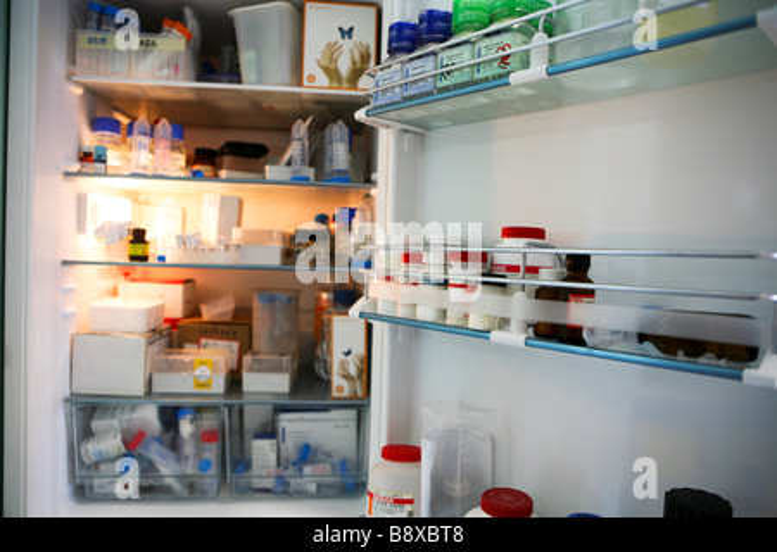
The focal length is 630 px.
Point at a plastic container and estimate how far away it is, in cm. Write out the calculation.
Pixel: (275, 323)
Endpoints: (275, 290), (277, 354)
Size in pixels = sqrt((277 - 275)^2 + (354 - 290)^2) = 64 px
Real size: about 12.8 cm
Distance = focal length * real size / size in pixels = 630 * 12.8 / 64 = 126.0 cm
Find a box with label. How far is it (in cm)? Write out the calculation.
Pixel: (114, 361)
Endpoints: (71, 375), (168, 345)
Size in pixels = sqrt((168 - 71)^2 + (375 - 345)^2) = 102 px
Real size: about 18.0 cm
Distance = focal length * real size / size in pixels = 630 * 18.0 / 102 = 111.2 cm
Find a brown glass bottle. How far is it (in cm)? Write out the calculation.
Pixel: (575, 295)
Endpoints: (570, 344), (579, 256)
Size in pixels = sqrt((579 - 570)^2 + (344 - 256)^2) = 88 px
Real size: about 9.8 cm
Distance = focal length * real size / size in pixels = 630 * 9.8 / 88 = 70.2 cm
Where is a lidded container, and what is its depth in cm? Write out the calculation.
Pixel: (396, 482)
Endpoints: (385, 516), (406, 445)
Size in pixels = sqrt((406 - 385)^2 + (516 - 445)^2) = 74 px
Real size: about 10.2 cm
Distance = focal length * real size / size in pixels = 630 * 10.2 / 74 = 86.8 cm
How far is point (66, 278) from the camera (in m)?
1.110
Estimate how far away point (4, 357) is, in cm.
101.8
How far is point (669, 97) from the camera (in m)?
0.716
